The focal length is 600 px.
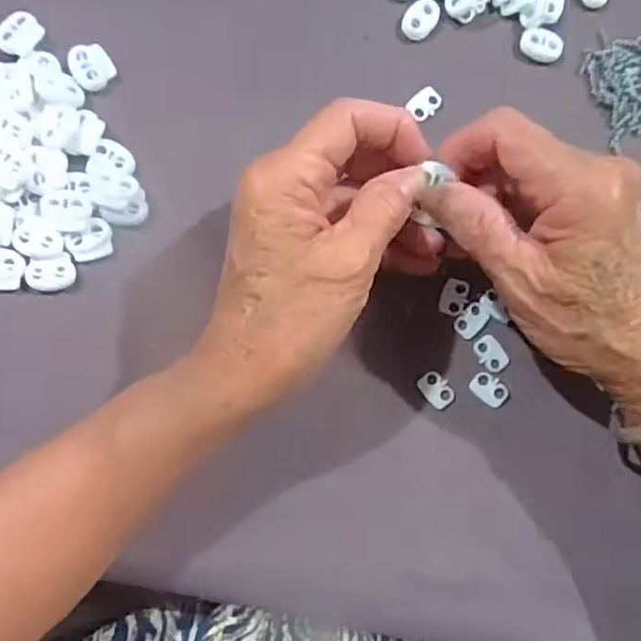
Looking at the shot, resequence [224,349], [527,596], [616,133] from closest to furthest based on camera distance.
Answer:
[224,349] < [527,596] < [616,133]

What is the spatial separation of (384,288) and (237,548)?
5.73 inches

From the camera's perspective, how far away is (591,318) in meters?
0.229

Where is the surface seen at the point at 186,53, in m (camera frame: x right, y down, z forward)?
(-0.137, -0.271, 0.650)

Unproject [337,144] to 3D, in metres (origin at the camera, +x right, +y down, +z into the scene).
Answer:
(0.007, -0.066, 0.235)

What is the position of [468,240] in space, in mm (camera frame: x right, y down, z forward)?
(59, -31, 243)

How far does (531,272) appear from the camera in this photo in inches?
9.16

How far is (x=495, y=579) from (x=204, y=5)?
0.609 m

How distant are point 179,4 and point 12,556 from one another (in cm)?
57.6

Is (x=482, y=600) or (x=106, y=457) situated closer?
(x=106, y=457)

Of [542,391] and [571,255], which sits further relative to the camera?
[542,391]

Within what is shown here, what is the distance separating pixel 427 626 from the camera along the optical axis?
0.281 m

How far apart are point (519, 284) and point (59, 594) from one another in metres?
0.223

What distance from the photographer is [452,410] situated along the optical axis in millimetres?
295

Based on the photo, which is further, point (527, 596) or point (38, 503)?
point (527, 596)

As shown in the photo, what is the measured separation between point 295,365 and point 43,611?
14.6cm

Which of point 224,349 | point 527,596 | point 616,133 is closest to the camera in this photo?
point 224,349

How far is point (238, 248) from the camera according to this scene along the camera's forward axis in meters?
0.224

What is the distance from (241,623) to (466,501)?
13.1cm

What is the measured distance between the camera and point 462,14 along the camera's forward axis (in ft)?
1.076

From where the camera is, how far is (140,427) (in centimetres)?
22.3

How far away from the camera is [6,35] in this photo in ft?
1.000

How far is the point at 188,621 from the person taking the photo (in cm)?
30.3
